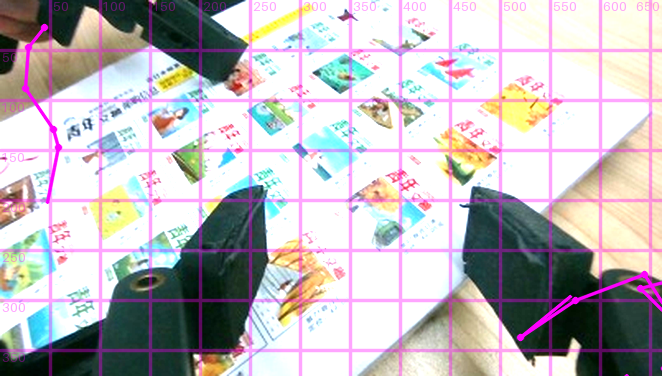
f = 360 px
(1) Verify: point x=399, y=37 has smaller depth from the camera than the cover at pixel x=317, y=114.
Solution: nope
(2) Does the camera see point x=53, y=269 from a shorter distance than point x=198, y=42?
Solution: yep
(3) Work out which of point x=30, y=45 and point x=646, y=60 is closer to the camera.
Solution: point x=646, y=60
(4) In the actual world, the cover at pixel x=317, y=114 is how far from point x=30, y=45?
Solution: 24.1 centimeters
